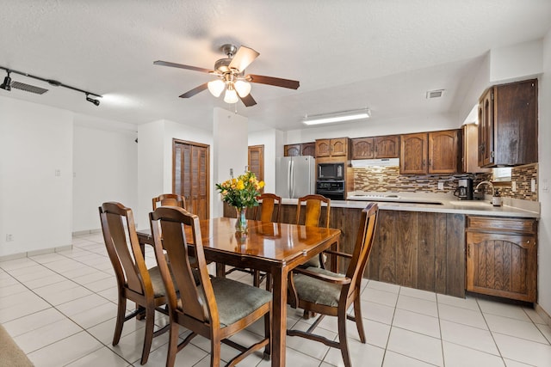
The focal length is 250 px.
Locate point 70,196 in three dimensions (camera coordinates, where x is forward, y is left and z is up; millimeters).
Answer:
(4484, 3613, -227)

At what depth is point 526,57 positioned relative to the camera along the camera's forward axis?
7.47 ft

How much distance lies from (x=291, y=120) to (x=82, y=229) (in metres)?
5.13

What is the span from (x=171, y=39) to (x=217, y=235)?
1746 millimetres

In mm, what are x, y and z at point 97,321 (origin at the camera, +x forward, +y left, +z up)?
(2139, 1492, -1156)

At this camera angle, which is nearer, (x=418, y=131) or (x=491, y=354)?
(x=491, y=354)

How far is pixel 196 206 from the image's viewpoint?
5832mm

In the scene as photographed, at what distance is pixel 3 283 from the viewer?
9.60 feet

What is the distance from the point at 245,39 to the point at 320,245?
1832mm

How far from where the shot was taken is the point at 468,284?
8.49 ft

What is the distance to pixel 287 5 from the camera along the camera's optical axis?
180 cm

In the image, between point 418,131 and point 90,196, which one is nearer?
point 418,131

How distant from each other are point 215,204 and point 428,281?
10.4 ft

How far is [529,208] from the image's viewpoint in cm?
248

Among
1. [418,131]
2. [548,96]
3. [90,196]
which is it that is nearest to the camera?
[548,96]

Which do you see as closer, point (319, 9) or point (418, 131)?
point (319, 9)

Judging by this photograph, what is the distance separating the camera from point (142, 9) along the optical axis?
1.86m

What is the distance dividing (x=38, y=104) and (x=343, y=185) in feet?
17.8

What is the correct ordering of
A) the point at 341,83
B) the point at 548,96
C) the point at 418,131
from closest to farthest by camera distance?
the point at 548,96, the point at 341,83, the point at 418,131

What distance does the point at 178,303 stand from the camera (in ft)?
4.90

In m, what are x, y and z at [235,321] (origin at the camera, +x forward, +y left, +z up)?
(1.38, 0.22, -0.75)

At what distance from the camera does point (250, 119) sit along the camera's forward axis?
5.01 m

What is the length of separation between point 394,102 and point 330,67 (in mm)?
1736
